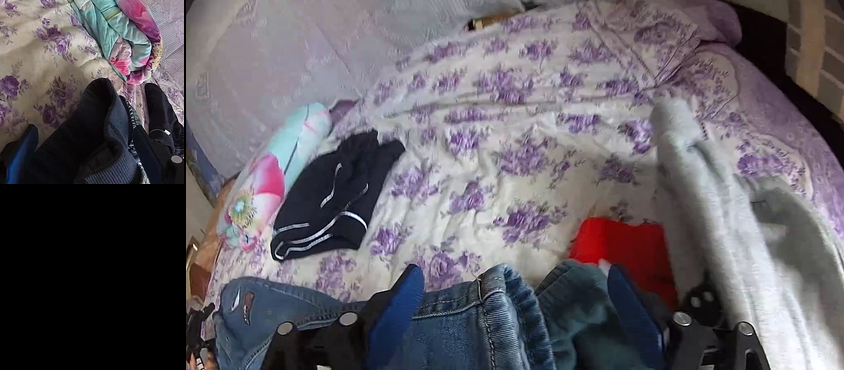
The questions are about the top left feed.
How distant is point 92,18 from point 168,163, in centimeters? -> 24.0 centimeters
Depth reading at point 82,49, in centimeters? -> 20.7 centimeters
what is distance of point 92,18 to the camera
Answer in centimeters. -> 24.5 centimeters
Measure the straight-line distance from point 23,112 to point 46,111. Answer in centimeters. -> 2.3 centimeters
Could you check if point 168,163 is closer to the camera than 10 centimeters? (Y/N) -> Y
